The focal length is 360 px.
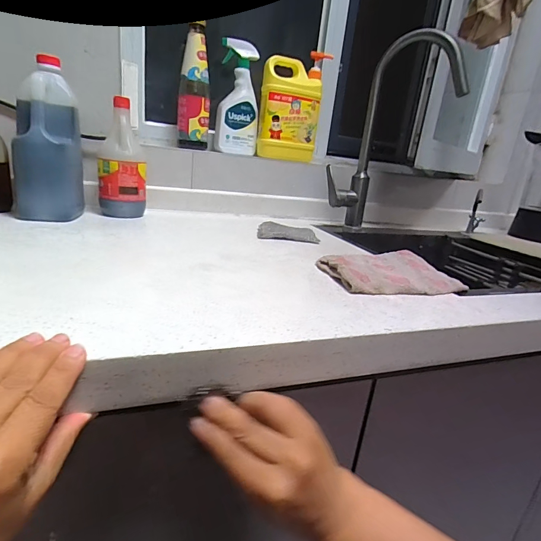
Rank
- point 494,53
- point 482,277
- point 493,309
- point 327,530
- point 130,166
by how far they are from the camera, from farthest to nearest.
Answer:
1. point 494,53
2. point 482,277
3. point 130,166
4. point 493,309
5. point 327,530

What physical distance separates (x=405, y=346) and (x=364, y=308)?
5.9cm

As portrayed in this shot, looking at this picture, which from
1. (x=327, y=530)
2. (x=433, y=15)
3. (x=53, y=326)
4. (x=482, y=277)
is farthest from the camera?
(x=482, y=277)

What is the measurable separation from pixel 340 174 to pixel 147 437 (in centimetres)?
86.2

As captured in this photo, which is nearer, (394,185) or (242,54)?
(242,54)

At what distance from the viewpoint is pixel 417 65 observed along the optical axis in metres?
0.789

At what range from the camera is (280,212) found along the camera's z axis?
90.9cm

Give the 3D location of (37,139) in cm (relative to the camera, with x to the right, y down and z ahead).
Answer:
(-36.6, -20.7, 56.0)

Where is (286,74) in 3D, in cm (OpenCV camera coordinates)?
(3.9, -48.7, 88.3)

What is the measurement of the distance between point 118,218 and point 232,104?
388 mm

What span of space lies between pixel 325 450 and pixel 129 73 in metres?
0.775

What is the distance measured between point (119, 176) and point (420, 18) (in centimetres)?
73.8

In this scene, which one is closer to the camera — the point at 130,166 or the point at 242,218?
the point at 130,166

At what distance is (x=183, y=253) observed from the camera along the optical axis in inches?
20.45

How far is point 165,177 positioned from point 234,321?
1.863 ft

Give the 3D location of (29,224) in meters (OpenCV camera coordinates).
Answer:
(-0.382, -0.073, 0.565)

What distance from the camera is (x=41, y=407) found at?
20.7 cm

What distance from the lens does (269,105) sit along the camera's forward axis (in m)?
0.847

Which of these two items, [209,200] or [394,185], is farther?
[394,185]

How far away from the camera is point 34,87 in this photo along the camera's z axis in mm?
554

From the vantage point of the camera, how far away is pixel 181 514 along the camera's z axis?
18.41 inches

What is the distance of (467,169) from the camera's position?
1.235 m

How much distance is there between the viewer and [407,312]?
0.400 m
